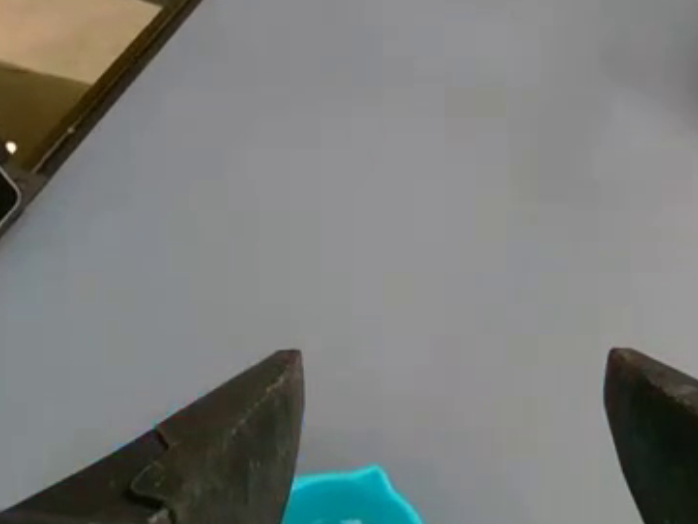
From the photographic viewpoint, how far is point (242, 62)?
408 mm

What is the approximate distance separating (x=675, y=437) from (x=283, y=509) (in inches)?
2.25

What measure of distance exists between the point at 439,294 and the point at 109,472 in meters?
0.27

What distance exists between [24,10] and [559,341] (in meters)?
1.77

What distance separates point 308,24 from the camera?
42.8 centimetres

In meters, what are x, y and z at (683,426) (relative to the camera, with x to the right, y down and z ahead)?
(0.045, 0.022, 0.080)

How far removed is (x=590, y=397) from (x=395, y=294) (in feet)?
0.36

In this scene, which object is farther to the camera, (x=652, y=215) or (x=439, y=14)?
(x=439, y=14)

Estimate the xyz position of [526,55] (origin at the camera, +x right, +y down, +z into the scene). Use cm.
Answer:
(11.9, -13.8, 41.8)

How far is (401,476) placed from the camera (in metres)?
0.28

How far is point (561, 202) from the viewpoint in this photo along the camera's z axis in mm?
357

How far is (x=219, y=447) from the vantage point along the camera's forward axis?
72mm

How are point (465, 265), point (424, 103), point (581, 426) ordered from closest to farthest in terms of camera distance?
point (581, 426) < point (465, 265) < point (424, 103)

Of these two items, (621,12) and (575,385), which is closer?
(575,385)

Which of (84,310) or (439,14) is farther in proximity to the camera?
(439,14)

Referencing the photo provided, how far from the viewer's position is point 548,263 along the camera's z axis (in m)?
0.34

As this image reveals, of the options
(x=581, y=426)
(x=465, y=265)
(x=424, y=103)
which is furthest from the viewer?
(x=424, y=103)

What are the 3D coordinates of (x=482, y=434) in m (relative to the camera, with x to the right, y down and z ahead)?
(0.063, 0.080, 0.289)

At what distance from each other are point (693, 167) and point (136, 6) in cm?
163.2

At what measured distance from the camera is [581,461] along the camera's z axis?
28.3 centimetres

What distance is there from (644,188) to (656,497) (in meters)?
0.32

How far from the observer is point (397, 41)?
1.381 feet

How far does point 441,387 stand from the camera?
30.0 centimetres
